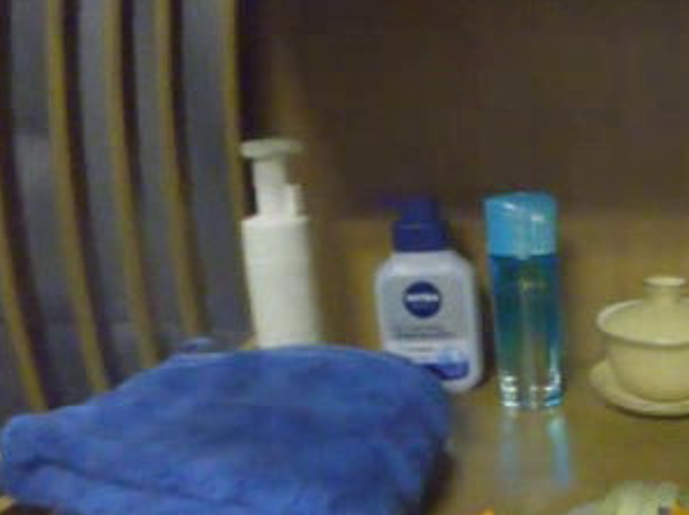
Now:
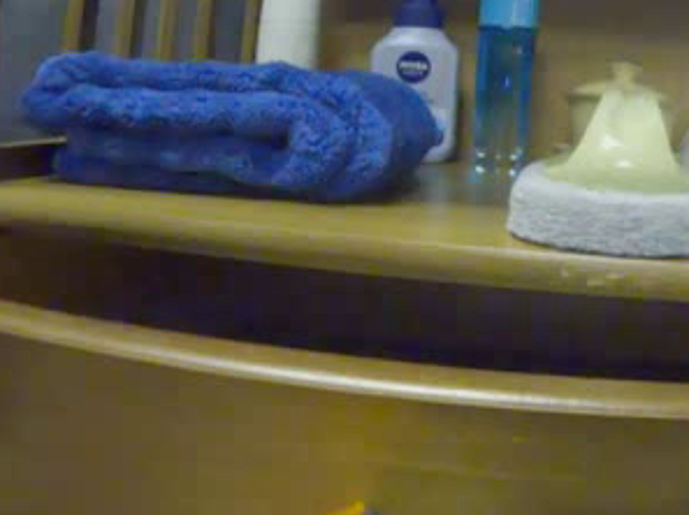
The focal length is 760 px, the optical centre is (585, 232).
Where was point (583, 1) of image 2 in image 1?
[610, 171]
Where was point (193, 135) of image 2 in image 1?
out of view
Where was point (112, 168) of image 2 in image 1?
out of view
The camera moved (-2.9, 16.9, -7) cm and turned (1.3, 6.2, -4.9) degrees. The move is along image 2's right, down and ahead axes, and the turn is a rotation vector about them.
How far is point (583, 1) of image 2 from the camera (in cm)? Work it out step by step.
Match in image 1: (610, 171)
Lens distortion: too large to triangulate
Depth ≈ 56.6 cm
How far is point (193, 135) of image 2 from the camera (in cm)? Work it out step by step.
Match in image 1: out of view, so can't triangulate
Depth ≈ 28.3 cm
